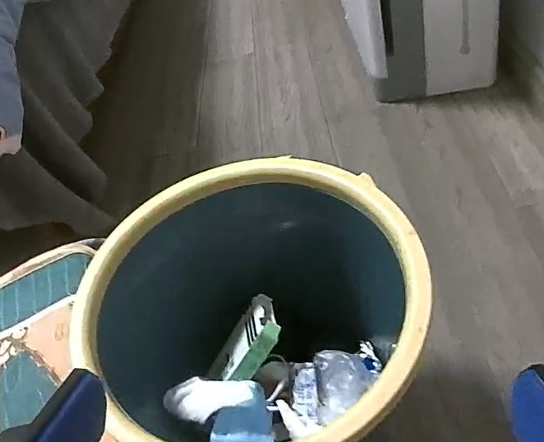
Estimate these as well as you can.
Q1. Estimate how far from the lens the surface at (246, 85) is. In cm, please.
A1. around 101.9 cm

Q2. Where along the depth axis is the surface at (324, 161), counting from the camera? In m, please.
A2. around 0.814 m

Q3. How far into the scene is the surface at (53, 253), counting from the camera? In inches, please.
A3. around 17.6 in

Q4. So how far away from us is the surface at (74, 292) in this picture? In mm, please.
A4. around 409 mm

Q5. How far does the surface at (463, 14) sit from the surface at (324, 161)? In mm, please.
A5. around 348 mm

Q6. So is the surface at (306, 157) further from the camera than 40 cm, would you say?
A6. yes

